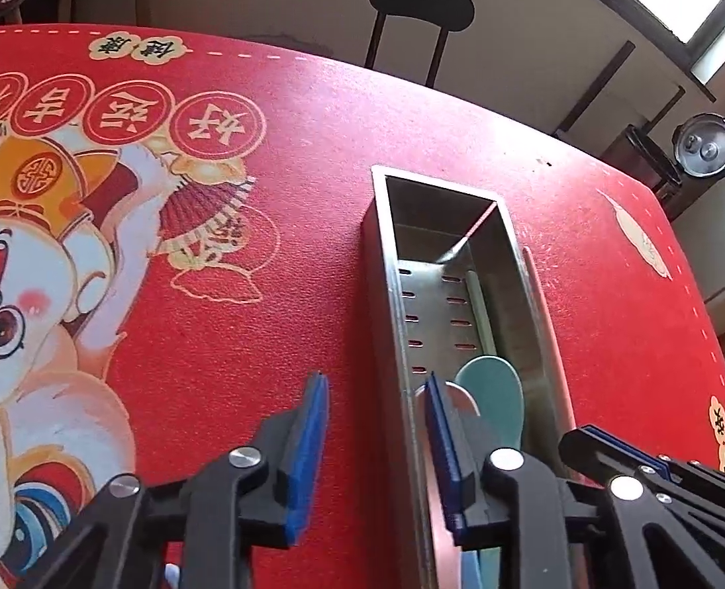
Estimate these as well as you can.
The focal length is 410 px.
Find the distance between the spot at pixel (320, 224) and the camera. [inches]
9.9
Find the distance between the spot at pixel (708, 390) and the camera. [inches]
12.9
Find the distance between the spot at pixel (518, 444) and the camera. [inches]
7.6
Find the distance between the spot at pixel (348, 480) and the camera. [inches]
7.2
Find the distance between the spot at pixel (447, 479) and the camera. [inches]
3.1
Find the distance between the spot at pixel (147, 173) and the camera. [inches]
8.9
